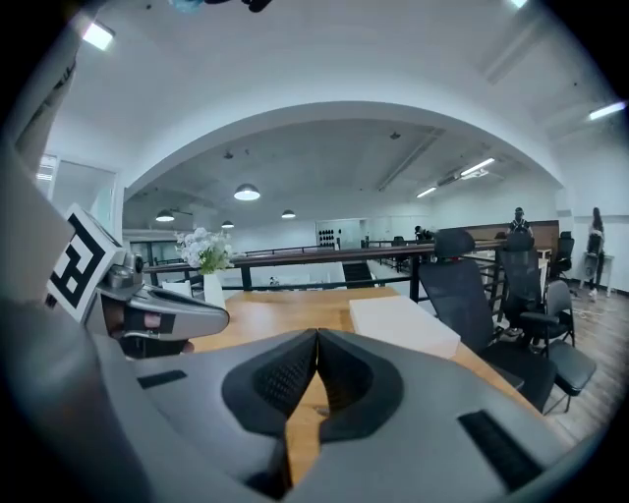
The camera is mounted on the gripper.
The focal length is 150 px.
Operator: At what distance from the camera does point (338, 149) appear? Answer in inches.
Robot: Around 131.9 inches
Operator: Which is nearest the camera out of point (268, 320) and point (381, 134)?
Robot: Point (268, 320)
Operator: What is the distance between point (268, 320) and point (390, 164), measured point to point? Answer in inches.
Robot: Around 205.3 inches
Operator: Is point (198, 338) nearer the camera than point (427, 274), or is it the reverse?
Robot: Point (198, 338)
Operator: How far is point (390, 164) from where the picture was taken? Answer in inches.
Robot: Around 154.7 inches
